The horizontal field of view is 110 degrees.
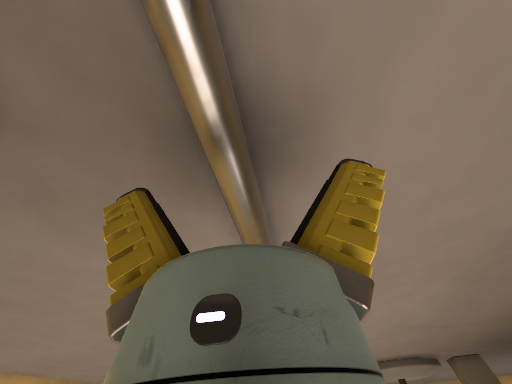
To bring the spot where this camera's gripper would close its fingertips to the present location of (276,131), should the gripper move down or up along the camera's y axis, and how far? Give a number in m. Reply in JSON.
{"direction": "up", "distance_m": 0.054}

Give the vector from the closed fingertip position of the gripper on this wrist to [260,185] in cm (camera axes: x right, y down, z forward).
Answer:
(1.2, -0.8, 7.8)

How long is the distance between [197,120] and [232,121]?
23 mm

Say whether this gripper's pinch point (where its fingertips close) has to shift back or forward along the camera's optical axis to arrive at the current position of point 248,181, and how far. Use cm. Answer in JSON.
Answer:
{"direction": "forward", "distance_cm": 3.7}

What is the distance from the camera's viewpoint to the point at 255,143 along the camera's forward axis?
0.166 meters

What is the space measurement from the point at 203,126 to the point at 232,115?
21 mm

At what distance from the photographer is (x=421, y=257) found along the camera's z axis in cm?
30.6

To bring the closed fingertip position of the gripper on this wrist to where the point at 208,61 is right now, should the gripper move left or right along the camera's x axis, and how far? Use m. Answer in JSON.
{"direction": "left", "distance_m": 0.019}

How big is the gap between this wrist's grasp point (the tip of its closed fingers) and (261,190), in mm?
84

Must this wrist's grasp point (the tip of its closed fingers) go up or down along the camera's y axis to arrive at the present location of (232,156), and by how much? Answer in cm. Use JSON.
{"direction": "up", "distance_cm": 2.7}

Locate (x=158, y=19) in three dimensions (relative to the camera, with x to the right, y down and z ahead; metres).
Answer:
(-0.048, -0.085, 0.089)

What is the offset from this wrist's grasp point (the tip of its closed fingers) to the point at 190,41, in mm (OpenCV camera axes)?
(-27, -78, -25)

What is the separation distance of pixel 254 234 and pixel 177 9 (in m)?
0.174

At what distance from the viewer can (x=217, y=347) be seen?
3.0 cm

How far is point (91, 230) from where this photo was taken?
8.99 inches

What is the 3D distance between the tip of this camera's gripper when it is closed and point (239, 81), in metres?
0.085

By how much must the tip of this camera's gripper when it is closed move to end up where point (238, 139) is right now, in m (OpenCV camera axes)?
(-0.006, -0.039, 0.016)

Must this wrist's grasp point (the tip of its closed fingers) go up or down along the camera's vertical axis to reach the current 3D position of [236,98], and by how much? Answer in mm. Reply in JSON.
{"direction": "up", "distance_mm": 74}

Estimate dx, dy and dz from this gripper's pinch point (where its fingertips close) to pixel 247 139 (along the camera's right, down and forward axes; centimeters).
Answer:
(-0.1, -4.8, 4.5)

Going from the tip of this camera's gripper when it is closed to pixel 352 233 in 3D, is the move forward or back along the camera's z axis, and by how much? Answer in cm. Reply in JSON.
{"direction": "back", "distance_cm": 5.4}
